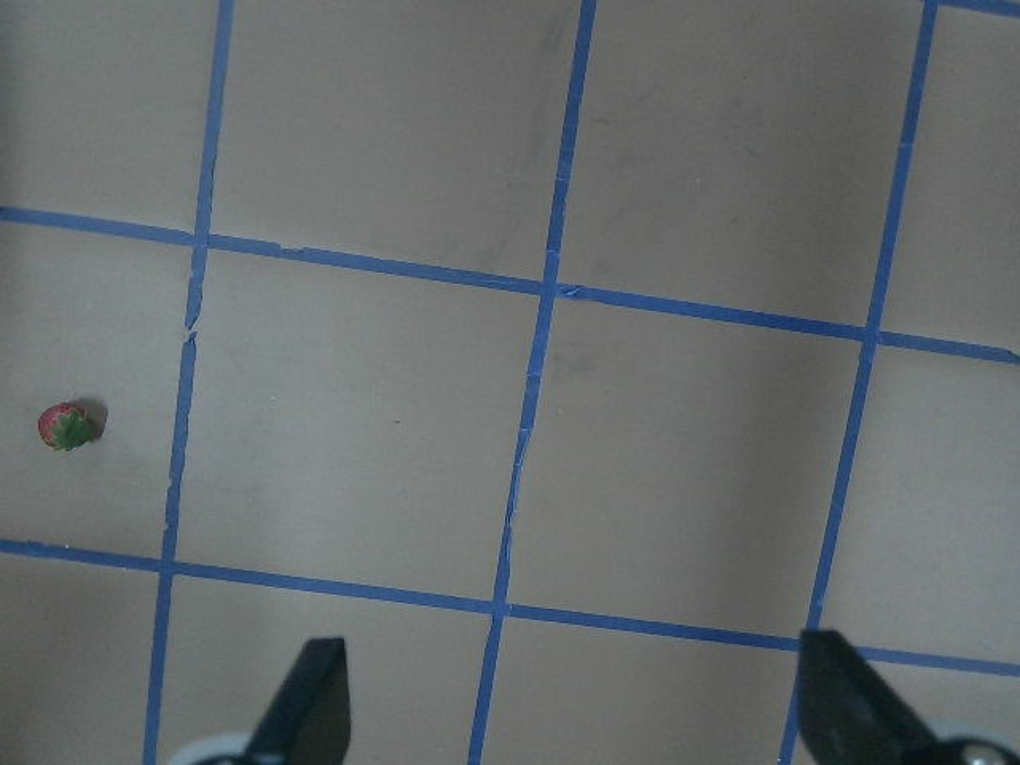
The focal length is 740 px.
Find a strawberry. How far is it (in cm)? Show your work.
Location: (66, 426)
Edges: (54, 404), (76, 447)
Apparent span = √((76 − 54)² + (447 − 404)²) = 48 px
True span ≈ 3.3 cm
Depth = focal length × true span ÷ apparent span = 740 × 3.3 ÷ 48 = 50.9 cm
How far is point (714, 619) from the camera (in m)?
0.56
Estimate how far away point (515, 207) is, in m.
0.52
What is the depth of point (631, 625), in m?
0.56
